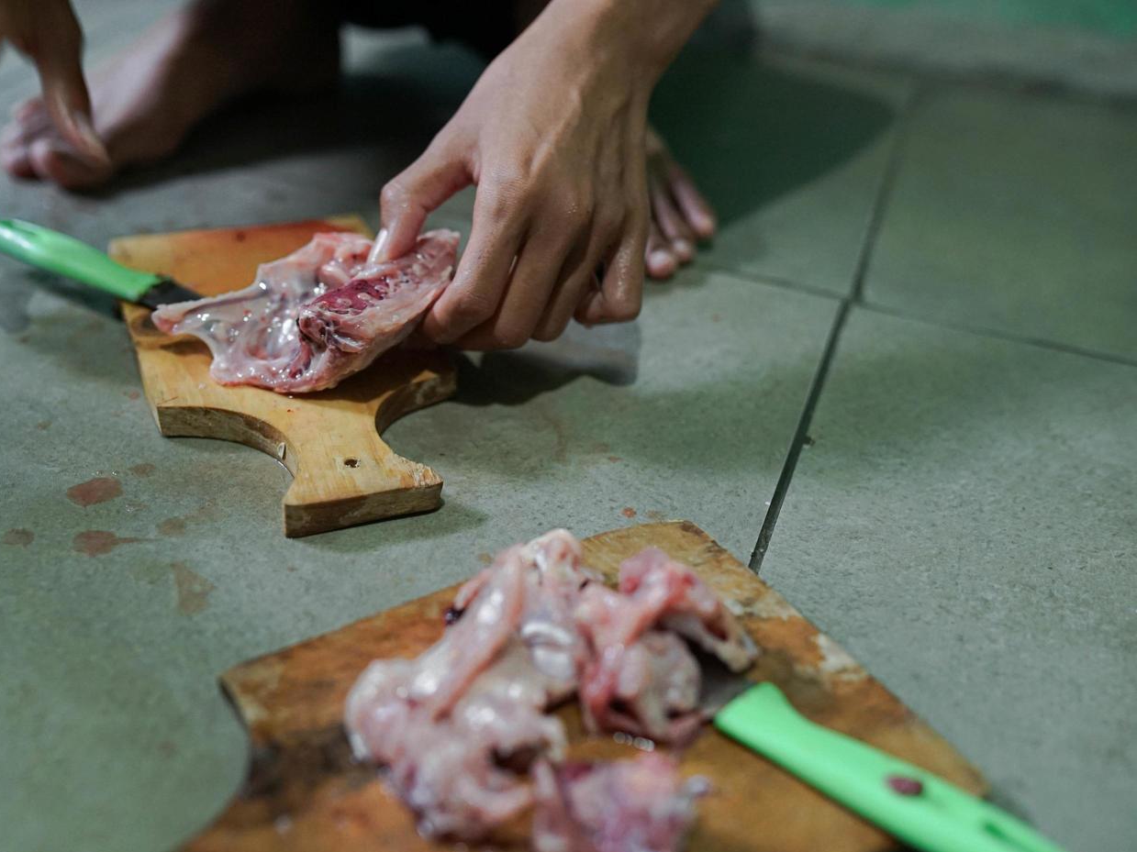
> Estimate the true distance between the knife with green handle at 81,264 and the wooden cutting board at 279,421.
165 millimeters.
